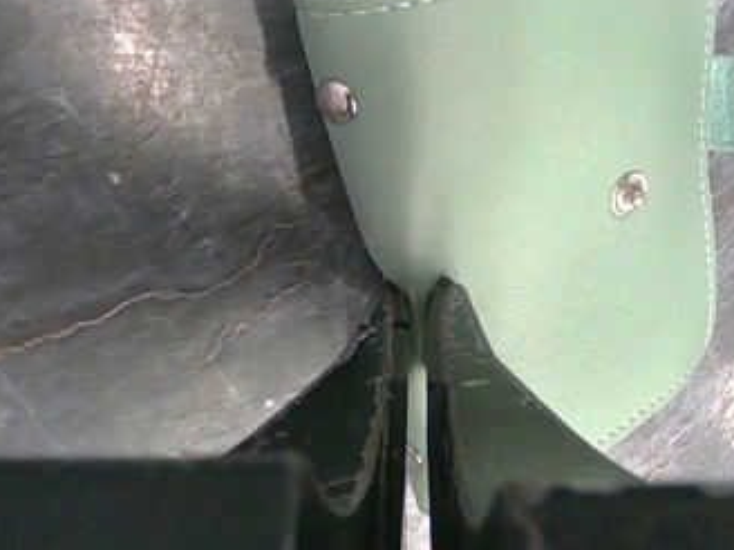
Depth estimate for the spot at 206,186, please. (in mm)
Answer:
133 mm.
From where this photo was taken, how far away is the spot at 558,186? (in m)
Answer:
0.147 m.
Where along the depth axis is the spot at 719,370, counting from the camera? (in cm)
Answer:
22.9 cm.
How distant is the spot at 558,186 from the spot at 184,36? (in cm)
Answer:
6.6 cm.
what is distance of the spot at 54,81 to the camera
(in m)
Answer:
0.116 m.
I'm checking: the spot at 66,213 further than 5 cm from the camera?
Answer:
Yes.
